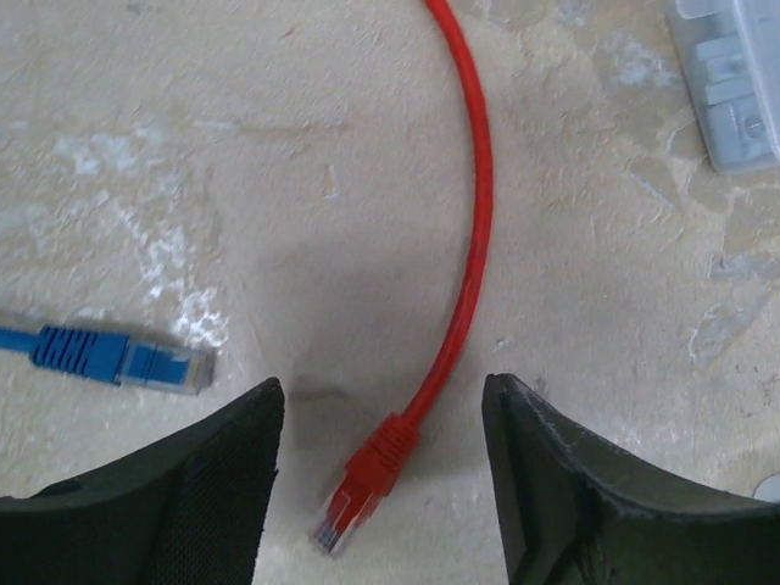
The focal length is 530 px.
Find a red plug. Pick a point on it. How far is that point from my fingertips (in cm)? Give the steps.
Where the fingertips would meet: at (391, 383), depth ~ 14.8 cm
Red plug: at (374, 468), depth ~ 15.0 cm
Ahead = object depth - fingertip depth = 15.0 - 14.8 = 0.2 cm
Right of the fingertips ~ -0.5 cm
Down from the fingertips ~ 2.5 cm
Total distance = sqrt(ahead**2 + right**2 + down**2) = sqrt(0.2**2 + (-0.5)**2 + 2.5**2) = 2.6 cm
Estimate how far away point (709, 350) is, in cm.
17.1
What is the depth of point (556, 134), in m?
0.162
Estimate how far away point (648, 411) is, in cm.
16.9
